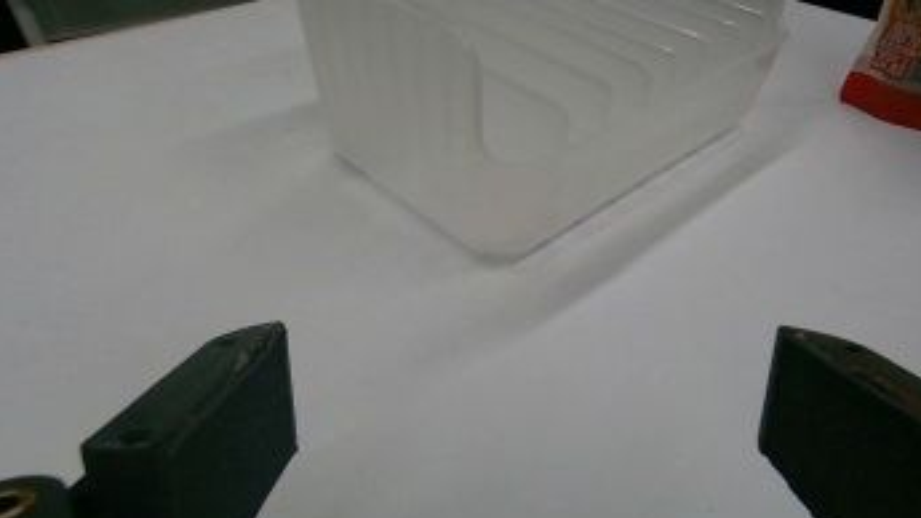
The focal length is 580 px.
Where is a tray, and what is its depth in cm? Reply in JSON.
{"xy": [535, 108], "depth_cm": 30.6}
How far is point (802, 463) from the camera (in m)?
0.09
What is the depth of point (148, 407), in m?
0.07
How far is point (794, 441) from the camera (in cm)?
8.9
